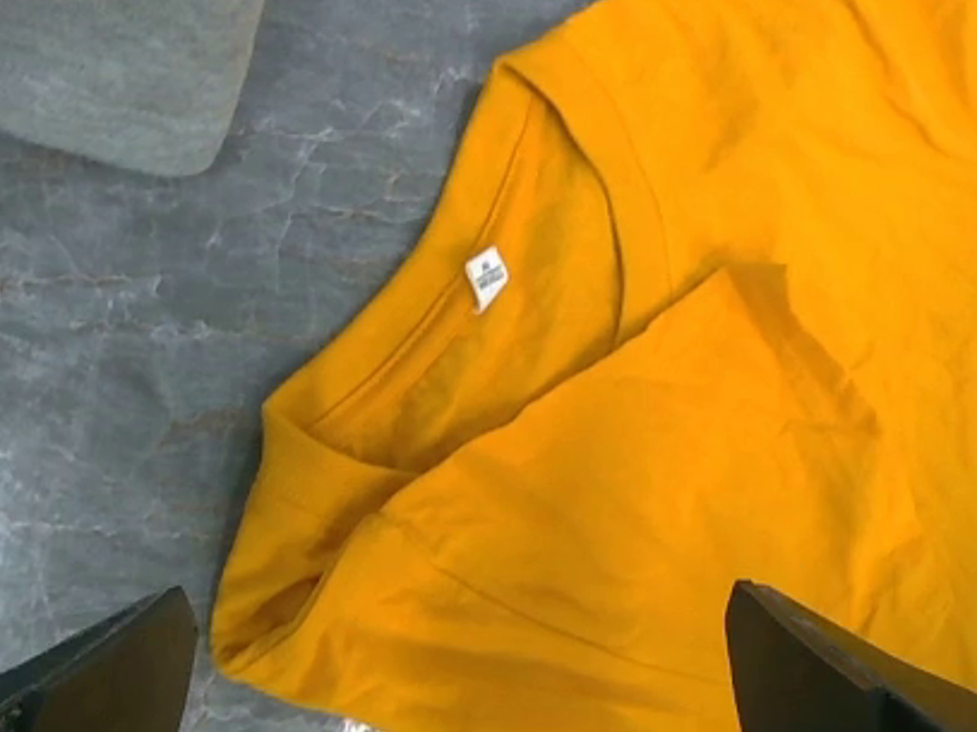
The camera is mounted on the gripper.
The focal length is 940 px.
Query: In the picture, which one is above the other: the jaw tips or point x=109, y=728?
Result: The jaw tips
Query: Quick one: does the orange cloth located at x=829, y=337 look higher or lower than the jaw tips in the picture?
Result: Higher
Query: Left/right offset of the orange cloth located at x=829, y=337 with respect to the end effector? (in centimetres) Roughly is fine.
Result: Right: 14 centimetres
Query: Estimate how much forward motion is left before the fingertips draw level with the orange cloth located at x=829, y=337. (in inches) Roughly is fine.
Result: 7 inches
